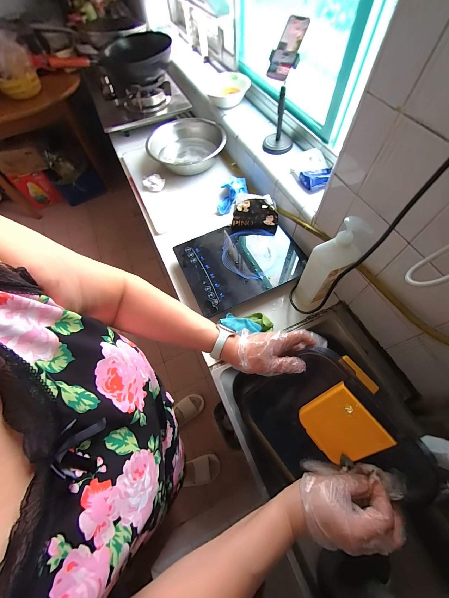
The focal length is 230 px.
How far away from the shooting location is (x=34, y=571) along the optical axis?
15.0 cm

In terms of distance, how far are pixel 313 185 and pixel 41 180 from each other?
2134mm

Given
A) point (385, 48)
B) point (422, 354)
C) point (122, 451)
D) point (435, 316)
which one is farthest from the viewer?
point (422, 354)

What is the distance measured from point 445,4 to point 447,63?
0.203 ft

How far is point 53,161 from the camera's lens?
1.813 metres

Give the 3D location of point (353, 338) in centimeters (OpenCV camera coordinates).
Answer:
(36.4, 11.1, 62.8)

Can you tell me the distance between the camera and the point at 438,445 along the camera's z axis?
28.5 cm

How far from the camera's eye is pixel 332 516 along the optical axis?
0.266 m

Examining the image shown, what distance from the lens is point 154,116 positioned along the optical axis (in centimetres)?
111.6

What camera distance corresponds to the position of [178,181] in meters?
0.985

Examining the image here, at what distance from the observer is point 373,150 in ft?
1.415

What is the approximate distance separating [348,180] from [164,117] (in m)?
1.055

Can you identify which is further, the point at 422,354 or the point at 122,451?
the point at 422,354

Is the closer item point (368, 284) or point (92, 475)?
point (92, 475)

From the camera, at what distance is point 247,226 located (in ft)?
2.560

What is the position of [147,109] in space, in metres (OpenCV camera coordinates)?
(-0.364, -0.909, 1.105)

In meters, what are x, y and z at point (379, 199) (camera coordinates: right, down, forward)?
(0.326, -0.209, 0.468)

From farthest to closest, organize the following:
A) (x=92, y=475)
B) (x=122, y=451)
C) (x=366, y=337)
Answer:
1. (x=366, y=337)
2. (x=122, y=451)
3. (x=92, y=475)

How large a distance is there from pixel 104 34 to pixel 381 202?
1483 mm

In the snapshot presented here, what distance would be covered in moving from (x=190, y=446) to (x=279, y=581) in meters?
0.689

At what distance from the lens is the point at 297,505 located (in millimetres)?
289

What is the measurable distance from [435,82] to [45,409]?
608 millimetres

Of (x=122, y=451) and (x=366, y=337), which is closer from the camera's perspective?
(x=122, y=451)
